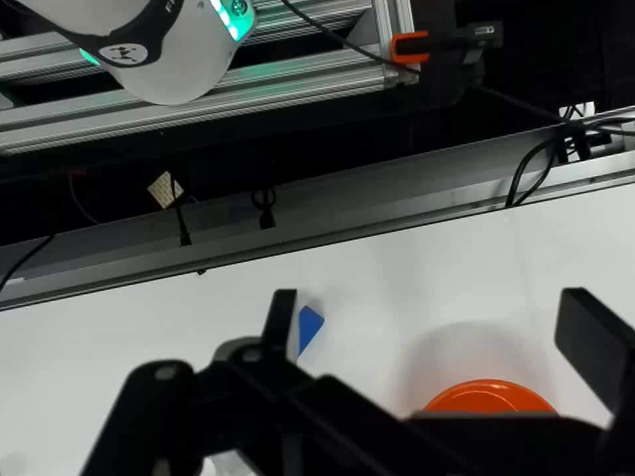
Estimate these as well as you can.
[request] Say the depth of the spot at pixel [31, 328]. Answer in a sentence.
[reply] That's 0.633 m.
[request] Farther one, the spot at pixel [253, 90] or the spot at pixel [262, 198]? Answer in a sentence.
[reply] I think the spot at pixel [262, 198].
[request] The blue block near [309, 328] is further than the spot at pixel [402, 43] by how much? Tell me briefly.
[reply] Estimated 0.077 m.
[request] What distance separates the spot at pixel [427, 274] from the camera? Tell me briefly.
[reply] Close to 0.568 m.
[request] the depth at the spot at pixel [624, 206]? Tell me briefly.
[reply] About 0.538 m.
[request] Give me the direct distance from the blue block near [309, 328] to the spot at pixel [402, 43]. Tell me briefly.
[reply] Best guess: 0.325 m.
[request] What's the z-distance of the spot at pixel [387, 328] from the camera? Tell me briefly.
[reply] About 0.575 m from the camera.
